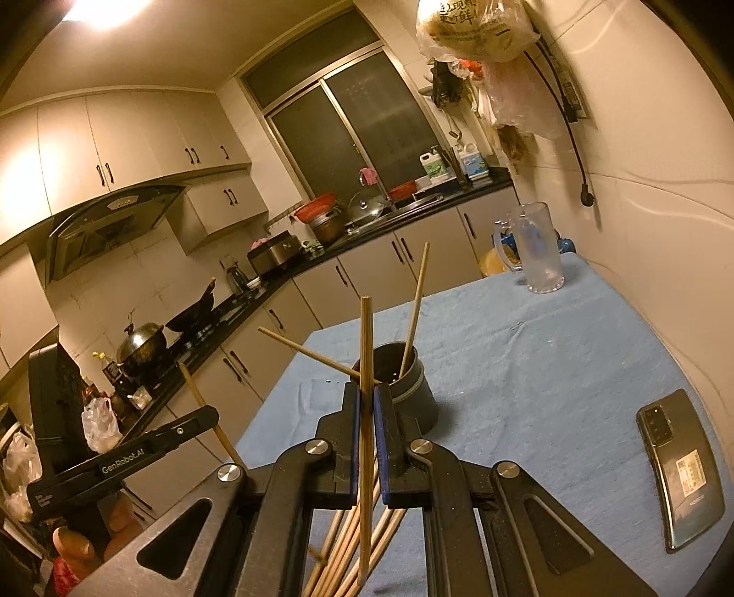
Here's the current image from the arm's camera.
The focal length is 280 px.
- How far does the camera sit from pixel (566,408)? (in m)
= 0.240
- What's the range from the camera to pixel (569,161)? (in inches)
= 19.6
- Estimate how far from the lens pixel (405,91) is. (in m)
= 1.526
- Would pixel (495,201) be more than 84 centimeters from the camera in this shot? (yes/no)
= yes
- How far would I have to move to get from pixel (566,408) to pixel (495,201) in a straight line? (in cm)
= 131.3
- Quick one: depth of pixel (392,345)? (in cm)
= 34.3
